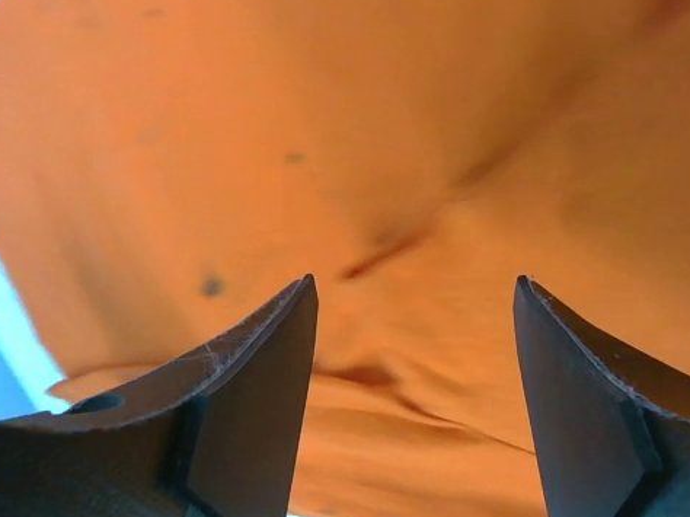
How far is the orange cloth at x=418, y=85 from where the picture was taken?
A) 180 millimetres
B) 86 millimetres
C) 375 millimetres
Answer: A
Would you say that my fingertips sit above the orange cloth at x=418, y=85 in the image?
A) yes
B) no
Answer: B
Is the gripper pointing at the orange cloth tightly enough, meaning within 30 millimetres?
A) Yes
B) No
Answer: A
